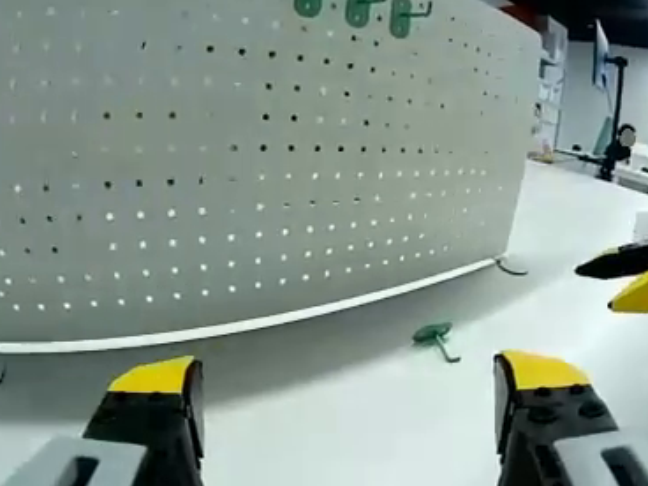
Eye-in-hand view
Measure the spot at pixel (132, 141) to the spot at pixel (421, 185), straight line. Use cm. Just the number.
30.2
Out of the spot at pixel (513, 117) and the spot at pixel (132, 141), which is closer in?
spot at pixel (132, 141)
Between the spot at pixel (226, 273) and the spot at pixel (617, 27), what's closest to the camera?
spot at pixel (226, 273)
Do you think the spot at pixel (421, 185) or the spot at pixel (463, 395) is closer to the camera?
spot at pixel (463, 395)
